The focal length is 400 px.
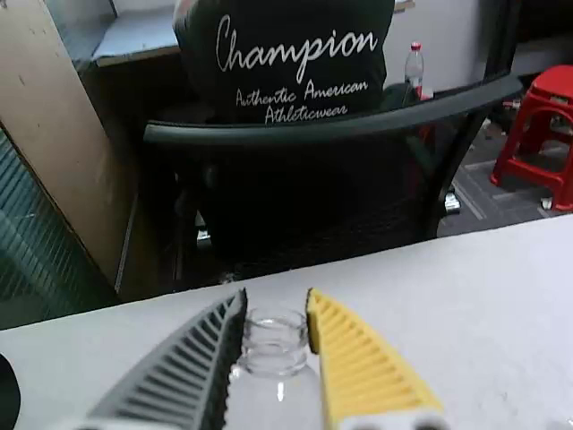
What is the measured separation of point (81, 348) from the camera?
0.49 m

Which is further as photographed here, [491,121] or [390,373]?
[491,121]

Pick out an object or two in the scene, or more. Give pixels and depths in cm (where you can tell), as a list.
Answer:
- black chair (322,125): 45.0 cm
- clear bottle (273,344)

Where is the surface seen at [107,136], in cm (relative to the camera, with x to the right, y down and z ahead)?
(-58.6, -25.6, 132.5)

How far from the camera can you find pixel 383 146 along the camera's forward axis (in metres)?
0.55

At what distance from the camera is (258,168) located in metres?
0.55

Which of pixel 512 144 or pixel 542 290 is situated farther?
pixel 512 144

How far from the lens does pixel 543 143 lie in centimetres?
170.0

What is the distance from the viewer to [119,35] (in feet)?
4.51

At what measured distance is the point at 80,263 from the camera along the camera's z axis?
1058 millimetres

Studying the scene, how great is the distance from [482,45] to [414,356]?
76.09 inches

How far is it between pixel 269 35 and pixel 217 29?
0.08 metres

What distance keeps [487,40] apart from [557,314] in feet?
6.04

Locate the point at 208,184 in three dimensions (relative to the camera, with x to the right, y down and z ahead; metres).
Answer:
(-0.115, -0.044, 0.586)

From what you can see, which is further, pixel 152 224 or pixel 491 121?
pixel 491 121

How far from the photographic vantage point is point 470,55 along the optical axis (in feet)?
6.39

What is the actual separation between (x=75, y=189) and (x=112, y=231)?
0.702 ft

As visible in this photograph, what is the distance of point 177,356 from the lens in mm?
93
